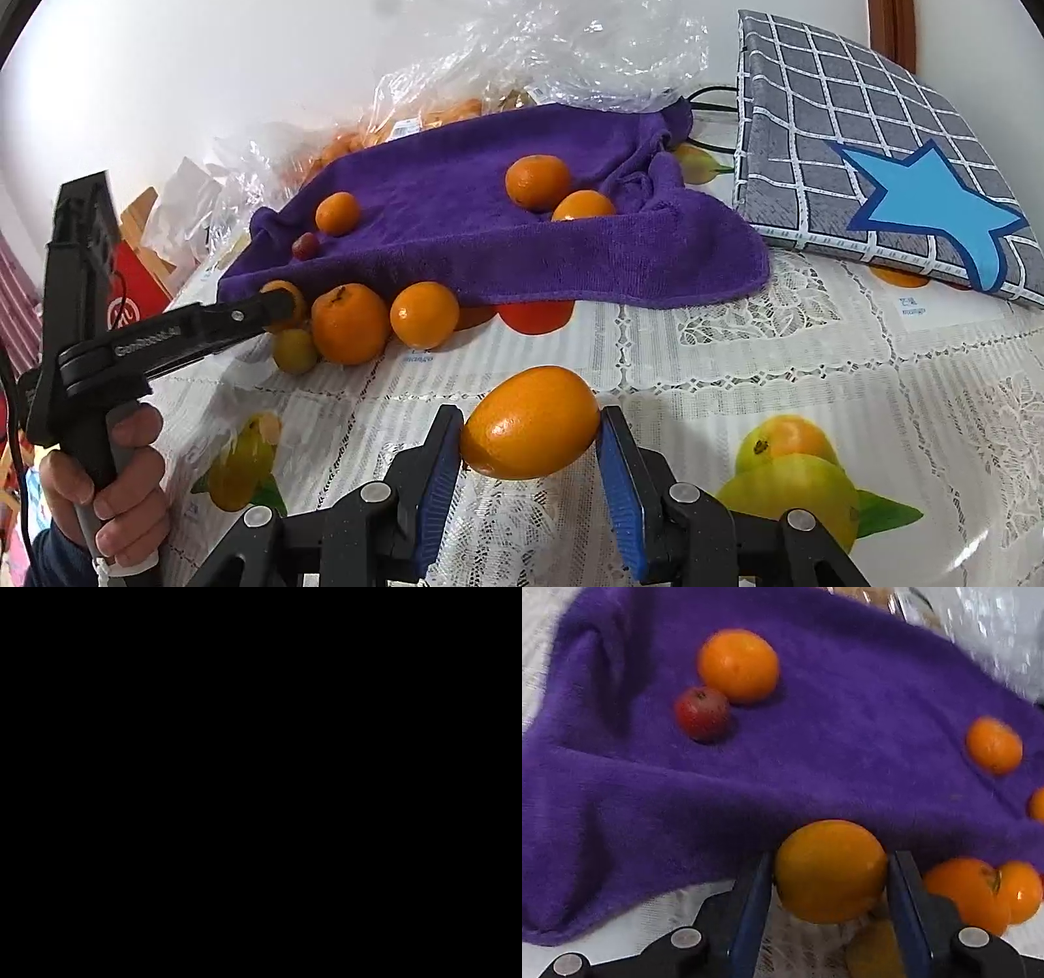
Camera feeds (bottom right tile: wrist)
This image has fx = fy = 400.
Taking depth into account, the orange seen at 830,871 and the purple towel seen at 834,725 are 128 millimeters apart.
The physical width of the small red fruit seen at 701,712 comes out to 24 millimeters.
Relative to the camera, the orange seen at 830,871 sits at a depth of 111 millimeters.
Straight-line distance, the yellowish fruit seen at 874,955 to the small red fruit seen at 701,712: 118 millimeters.
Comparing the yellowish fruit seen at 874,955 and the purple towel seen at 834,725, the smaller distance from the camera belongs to the yellowish fruit.
